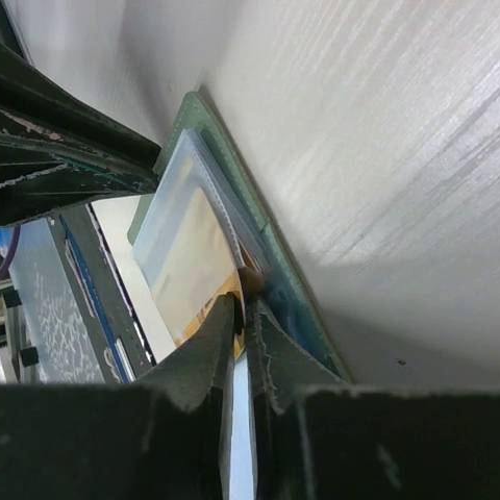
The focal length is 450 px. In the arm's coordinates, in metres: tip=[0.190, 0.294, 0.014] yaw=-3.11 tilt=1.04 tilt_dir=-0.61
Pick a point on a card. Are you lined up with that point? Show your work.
Card: pixel (195, 261)
Spot straight below the gripper: (260, 295)
Offset right in the picture ≈ -0.031 m
Offset up in the picture ≈ 0.005 m
Picture right, in the arm's axes = (cos(yaw), sin(yaw)) = (cos(-3.11), sin(-3.11)) = (-1.000, -0.032)
Picture up, in the arm's axes = (-sin(yaw), cos(yaw)) = (0.032, -1.000)
Move = offset right * picture right + offset up * picture up = -0.031 * (-1.000, -0.032) + 0.005 * (0.032, -1.000) = (0.031, -0.004) m
Target = tip + move = (0.190, 0.294) + (0.031, -0.004) = (0.221, 0.290) m
Length of the move = sqrt(0.031^2 + (-0.004)^2) = 0.031 m
Lined up (within 0.02 m)? 0.031 >= 0.02, so no
